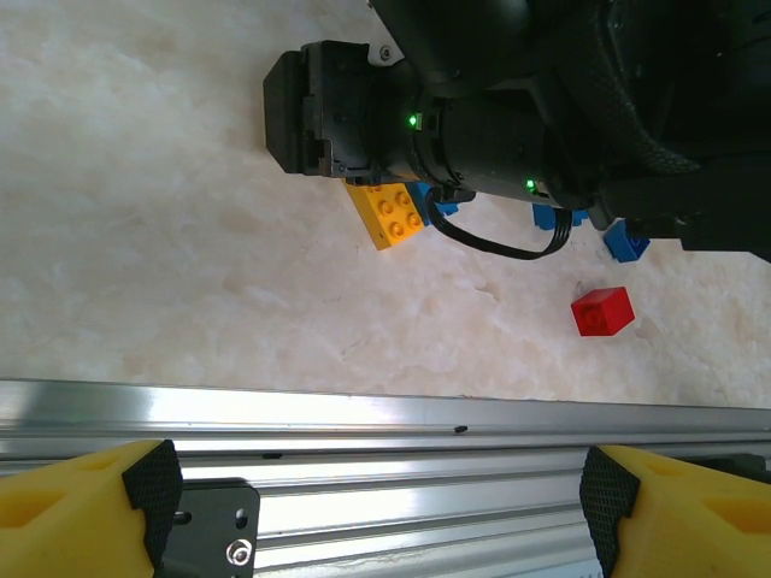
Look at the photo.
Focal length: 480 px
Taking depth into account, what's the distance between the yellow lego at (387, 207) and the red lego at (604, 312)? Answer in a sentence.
It comes to 8.6 in.
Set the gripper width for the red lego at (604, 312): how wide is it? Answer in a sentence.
My estimate is 2.0 in.
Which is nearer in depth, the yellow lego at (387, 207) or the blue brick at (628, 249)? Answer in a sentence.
The nearer one is the yellow lego.
